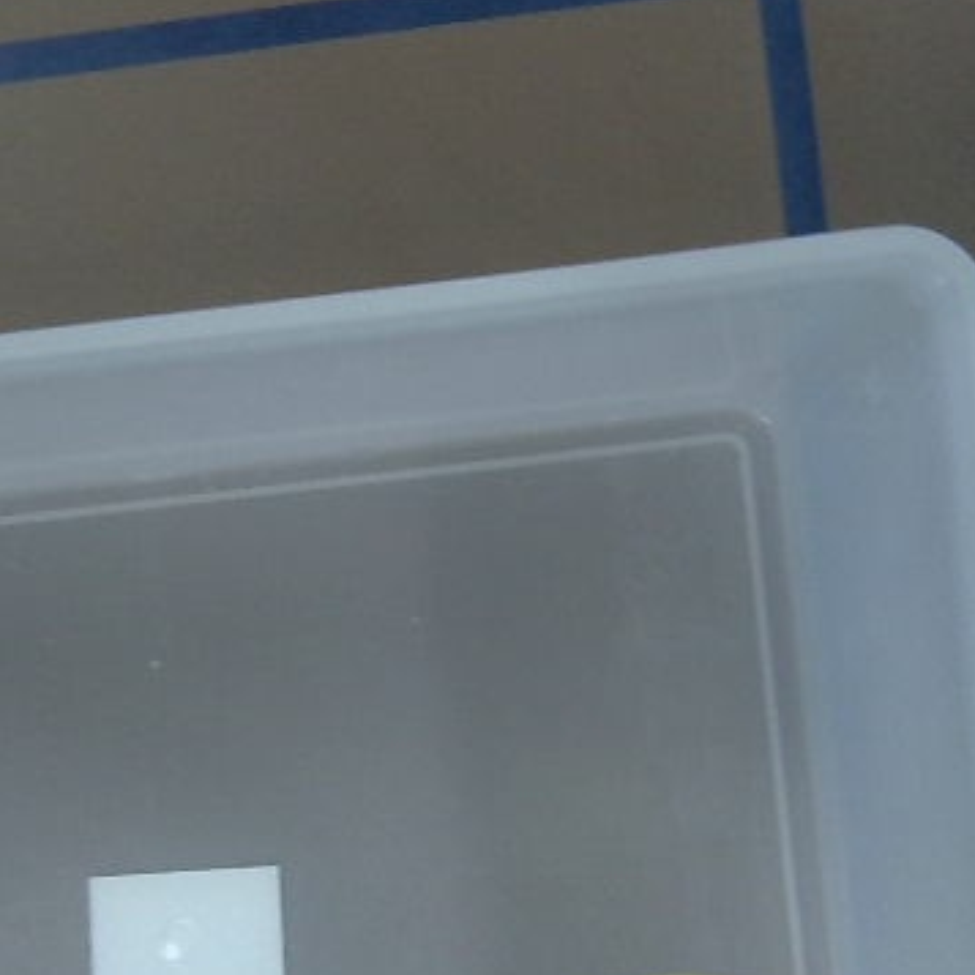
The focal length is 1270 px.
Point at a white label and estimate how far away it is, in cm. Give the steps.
Position in the image: (187, 949)
Endpoints: (92, 952), (283, 940)
Apparent size = √((283 - 92)² + (952 - 940)²) = 191 px
Physical size ≈ 4.5 cm
Distance = focal length × physical size / apparent size = 1270 × 4.5 / 191 = 29.9 cm
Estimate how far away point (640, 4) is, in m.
0.303
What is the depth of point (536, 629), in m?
0.299
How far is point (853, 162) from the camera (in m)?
0.301
